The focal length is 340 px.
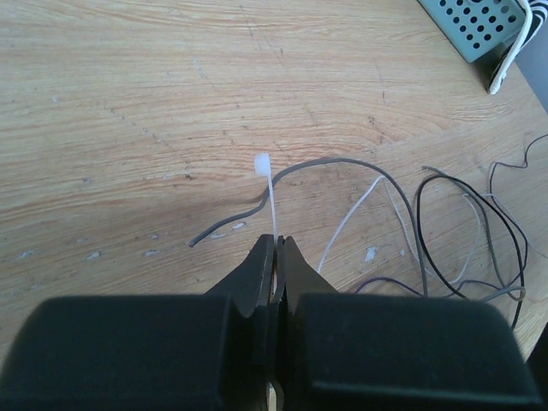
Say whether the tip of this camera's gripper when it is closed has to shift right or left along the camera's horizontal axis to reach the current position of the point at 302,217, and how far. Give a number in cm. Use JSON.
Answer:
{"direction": "right", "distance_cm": 2.5}

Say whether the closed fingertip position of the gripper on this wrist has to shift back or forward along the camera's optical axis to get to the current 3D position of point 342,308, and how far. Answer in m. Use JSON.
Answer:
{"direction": "back", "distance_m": 0.116}

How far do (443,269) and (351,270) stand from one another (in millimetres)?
102

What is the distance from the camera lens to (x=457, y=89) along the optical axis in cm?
42.2

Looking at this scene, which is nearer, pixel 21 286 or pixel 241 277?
pixel 241 277

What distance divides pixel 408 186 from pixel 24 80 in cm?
28.5

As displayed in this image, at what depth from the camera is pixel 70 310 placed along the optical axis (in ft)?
0.110

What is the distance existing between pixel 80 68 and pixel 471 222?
348 mm

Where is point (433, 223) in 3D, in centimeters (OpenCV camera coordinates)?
(14.2, 1.5, 29.8)

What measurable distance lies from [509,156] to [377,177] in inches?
10.33

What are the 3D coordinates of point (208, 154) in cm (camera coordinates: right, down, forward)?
(-4.2, -3.3, 21.2)

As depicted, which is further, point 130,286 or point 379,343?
point 130,286

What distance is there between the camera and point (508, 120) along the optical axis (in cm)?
46.4

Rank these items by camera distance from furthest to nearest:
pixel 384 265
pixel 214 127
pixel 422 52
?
pixel 422 52 → pixel 384 265 → pixel 214 127

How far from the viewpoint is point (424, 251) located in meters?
0.278

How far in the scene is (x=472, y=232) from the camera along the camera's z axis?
322mm

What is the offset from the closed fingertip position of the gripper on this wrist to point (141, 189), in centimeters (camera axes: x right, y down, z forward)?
(-6.6, -2.7, 3.3)

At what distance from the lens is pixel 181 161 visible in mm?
201

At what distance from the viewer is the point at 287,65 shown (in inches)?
10.97

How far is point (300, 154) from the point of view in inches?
9.85

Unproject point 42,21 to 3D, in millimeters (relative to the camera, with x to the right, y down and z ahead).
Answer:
(-132, -105, 189)

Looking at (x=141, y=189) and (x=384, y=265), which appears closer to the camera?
(x=141, y=189)

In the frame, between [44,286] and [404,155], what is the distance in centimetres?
29.1

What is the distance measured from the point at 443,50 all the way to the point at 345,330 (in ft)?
1.689

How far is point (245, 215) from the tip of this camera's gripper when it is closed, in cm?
6.1

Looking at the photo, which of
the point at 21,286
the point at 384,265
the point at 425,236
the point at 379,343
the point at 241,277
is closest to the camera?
the point at 379,343

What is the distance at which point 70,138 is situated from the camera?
0.572 feet
